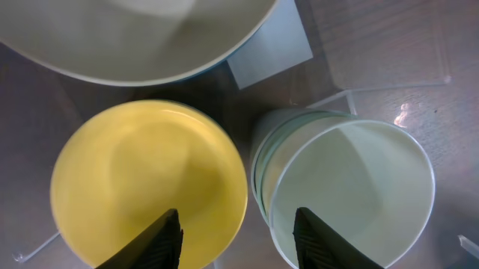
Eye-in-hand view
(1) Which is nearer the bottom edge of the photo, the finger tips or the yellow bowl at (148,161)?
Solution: the finger tips
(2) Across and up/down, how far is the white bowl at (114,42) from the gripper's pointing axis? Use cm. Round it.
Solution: left 9 / up 6
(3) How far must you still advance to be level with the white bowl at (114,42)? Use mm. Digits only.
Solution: 111
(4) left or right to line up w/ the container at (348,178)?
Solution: right
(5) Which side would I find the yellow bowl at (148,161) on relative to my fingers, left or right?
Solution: left
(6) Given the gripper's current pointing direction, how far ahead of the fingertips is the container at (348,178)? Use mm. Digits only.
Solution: 50
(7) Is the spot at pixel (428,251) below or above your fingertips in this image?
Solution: below
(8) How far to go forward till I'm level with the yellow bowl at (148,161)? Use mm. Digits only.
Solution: 78
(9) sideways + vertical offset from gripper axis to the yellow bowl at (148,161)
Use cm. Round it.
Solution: left 7 / down 2
